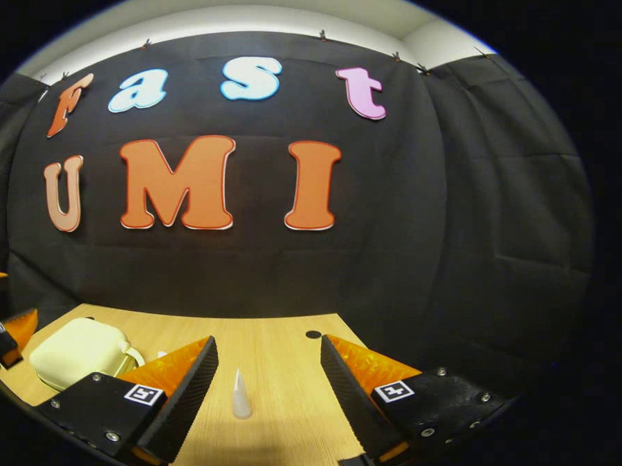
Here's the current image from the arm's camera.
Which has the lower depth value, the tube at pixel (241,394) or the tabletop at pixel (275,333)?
the tube

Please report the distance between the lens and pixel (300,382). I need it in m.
0.426 metres

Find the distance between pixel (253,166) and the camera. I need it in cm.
61.4 centimetres

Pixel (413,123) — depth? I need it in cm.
73.9 centimetres

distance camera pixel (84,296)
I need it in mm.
499 millimetres

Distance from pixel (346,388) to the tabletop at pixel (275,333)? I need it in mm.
649 millimetres

